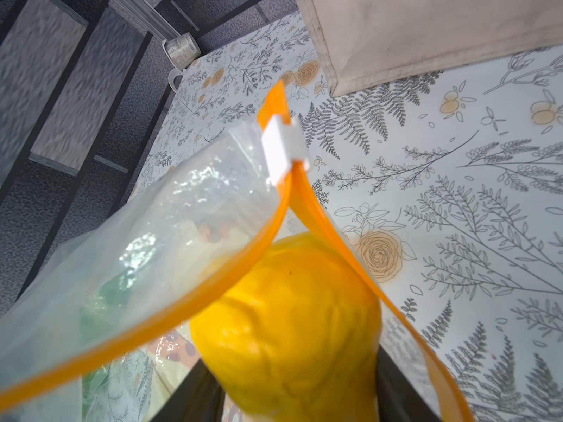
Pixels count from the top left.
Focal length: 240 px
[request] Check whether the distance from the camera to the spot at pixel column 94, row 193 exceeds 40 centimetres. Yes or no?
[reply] yes
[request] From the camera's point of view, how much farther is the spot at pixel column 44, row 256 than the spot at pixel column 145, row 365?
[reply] 20.6 centimetres
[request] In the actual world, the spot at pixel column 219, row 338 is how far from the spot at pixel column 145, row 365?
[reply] 35.7 centimetres
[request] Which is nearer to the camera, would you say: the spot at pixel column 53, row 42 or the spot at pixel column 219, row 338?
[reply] the spot at pixel column 219, row 338
